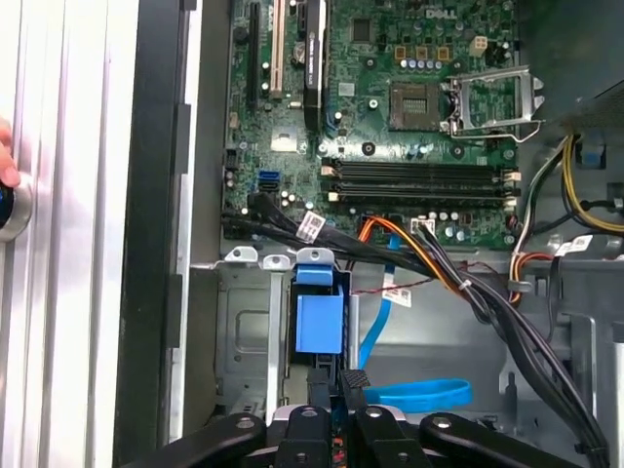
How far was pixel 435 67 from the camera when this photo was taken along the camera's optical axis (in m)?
0.329

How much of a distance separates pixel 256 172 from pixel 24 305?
0.239m

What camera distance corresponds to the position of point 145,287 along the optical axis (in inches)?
6.38

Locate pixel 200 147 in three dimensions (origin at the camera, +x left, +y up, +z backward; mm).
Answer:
(52, 43, -182)

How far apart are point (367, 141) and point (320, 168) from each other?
0.045 meters

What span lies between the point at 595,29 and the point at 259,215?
25.1 centimetres

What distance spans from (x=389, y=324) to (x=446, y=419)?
0.746ft

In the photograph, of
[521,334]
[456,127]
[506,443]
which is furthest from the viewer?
[456,127]

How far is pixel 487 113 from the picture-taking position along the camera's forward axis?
325 millimetres

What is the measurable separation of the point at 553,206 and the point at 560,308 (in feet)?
0.359

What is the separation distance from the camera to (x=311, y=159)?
1.065 ft

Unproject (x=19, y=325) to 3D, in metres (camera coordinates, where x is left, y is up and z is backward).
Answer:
(0.257, -0.077, -0.338)

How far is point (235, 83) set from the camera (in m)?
0.329

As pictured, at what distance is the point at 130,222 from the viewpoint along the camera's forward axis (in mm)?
164

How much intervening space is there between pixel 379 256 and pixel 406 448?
17.8 cm

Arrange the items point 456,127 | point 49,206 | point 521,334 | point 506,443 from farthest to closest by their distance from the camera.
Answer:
point 49,206
point 456,127
point 521,334
point 506,443

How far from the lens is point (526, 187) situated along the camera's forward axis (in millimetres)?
329

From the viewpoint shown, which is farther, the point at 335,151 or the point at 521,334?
the point at 335,151

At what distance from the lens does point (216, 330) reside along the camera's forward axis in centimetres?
33.0

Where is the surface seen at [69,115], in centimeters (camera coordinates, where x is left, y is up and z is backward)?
(21.9, 11.2, -34.9)

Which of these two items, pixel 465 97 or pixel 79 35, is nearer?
pixel 465 97

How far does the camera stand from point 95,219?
34.3 centimetres

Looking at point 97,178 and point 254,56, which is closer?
point 254,56
